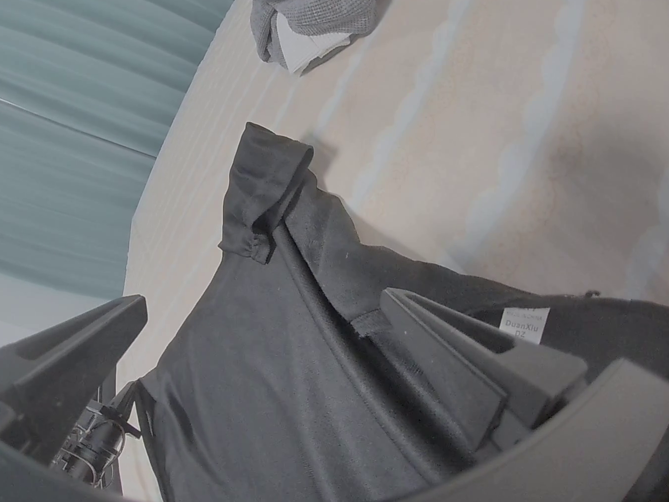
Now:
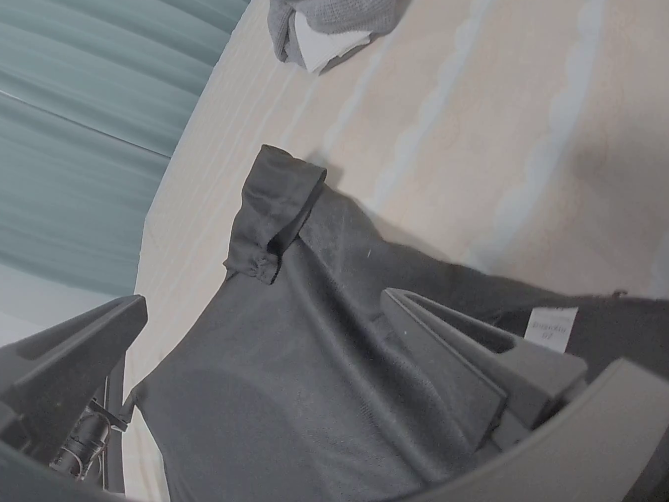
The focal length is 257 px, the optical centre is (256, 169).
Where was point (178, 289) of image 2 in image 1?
[166, 289]
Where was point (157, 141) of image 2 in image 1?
[143, 141]
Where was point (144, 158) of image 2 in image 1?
[130, 159]
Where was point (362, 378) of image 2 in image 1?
[343, 374]
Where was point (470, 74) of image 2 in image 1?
[446, 76]
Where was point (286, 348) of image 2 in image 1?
[270, 345]
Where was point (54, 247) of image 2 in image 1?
[42, 249]
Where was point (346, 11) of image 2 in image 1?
[326, 13]
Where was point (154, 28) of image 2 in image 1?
[139, 26]
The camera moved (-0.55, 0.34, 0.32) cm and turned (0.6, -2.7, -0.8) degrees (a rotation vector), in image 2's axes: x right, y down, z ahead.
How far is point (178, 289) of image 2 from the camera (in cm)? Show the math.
In image 1: (166, 289)
Lens distortion: too large to triangulate
Depth by eye ≈ 45.7 cm
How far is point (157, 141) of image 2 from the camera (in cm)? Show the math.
In image 1: (143, 141)
Lens distortion: small
Corrected for the turn = (143, 141) rotated by (-0.6, 2.7, 0.8) degrees = (158, 143)
Shift in y = 143 - 141 = 2 px, too small to triangulate
Depth by eye ≈ 147.1 cm
